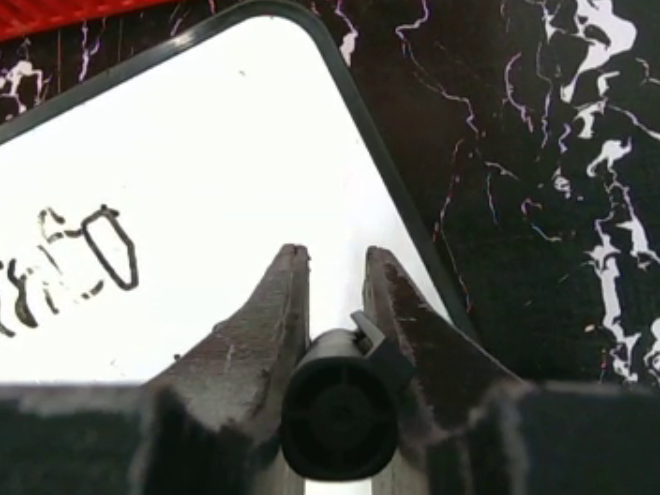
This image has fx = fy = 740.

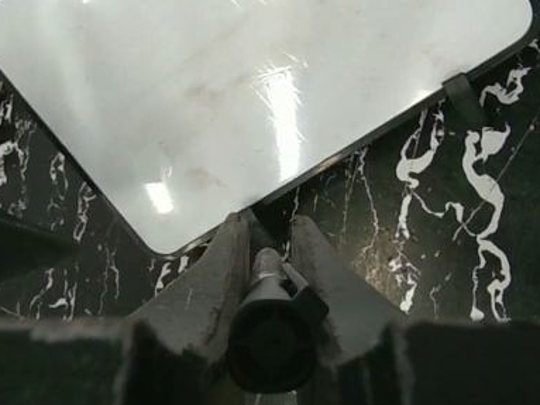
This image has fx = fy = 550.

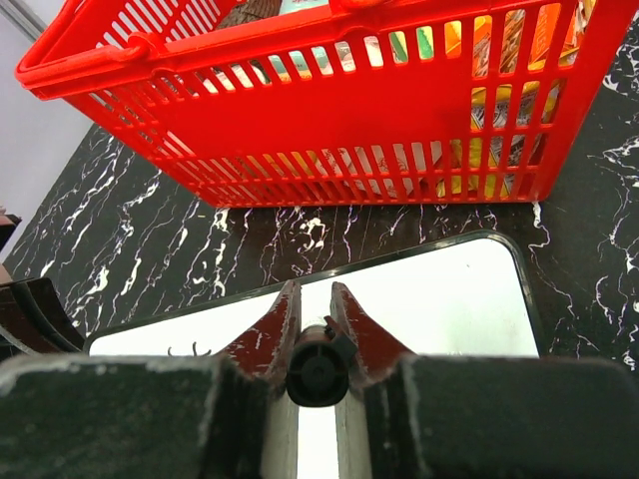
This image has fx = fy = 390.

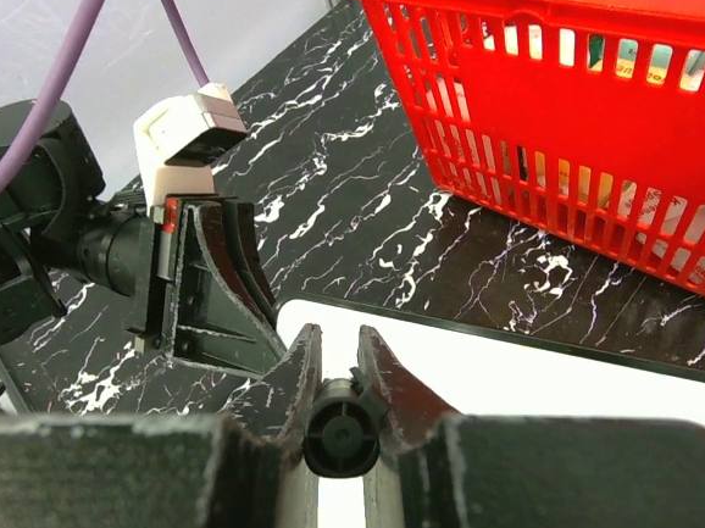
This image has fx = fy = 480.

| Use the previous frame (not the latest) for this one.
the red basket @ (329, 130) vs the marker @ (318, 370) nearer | the marker |
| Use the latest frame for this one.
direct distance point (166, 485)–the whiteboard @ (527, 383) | 9 in |
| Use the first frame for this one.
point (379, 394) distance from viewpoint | 3 in |
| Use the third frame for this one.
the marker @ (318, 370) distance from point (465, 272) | 6 in |
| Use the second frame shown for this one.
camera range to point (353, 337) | 3 in |
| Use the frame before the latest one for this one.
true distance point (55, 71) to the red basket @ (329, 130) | 8 in |
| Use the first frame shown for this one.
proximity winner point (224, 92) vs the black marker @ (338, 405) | the black marker @ (338, 405) |
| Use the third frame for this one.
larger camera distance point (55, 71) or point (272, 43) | point (55, 71) |
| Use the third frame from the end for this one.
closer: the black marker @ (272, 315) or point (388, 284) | the black marker @ (272, 315) |
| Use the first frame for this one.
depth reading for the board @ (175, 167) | 9 in |
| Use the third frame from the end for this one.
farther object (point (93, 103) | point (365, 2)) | point (93, 103) |
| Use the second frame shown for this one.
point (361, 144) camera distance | 13 in |
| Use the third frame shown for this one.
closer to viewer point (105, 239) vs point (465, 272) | point (465, 272) |
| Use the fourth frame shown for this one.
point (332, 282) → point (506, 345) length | 10 in |
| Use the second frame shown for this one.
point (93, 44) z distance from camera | 13 in |
